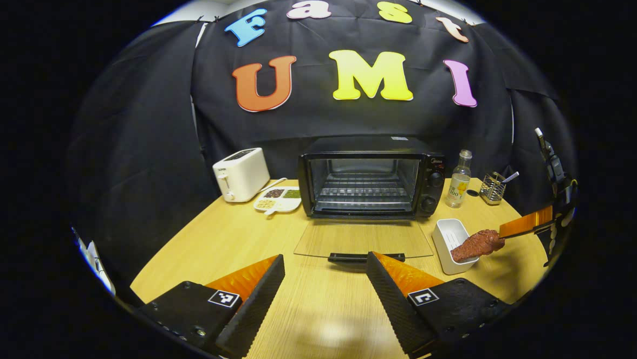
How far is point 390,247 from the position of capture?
31.2 cm

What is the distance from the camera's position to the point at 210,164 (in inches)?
29.66

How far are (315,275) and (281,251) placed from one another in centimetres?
10.2

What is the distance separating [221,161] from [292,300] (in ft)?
1.623

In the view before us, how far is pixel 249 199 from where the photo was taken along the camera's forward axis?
0.562m

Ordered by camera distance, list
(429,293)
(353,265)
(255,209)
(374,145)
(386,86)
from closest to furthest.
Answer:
(429,293), (353,265), (374,145), (255,209), (386,86)

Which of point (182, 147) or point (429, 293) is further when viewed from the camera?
point (182, 147)

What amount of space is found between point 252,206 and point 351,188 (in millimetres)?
319

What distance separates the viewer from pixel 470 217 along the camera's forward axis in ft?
1.089

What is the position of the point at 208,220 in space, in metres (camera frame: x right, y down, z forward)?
(-0.348, 0.143, 0.449)

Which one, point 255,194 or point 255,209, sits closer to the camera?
point 255,209

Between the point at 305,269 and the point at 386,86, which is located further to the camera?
the point at 386,86

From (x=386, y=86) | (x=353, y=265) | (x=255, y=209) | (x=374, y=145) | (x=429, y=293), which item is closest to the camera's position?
(x=429, y=293)

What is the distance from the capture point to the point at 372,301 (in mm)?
198

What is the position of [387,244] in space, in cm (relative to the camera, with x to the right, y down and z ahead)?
(14.6, 15.6, 32.3)

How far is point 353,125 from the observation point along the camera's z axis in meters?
0.633

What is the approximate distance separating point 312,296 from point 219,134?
2.623 feet

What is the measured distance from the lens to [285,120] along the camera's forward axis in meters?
0.651

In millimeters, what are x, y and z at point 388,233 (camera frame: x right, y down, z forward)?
(160, 140, 355)

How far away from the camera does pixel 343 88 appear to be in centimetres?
59.5

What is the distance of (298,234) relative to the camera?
0.390 meters

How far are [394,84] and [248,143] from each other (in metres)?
0.679

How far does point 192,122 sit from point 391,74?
0.919 meters
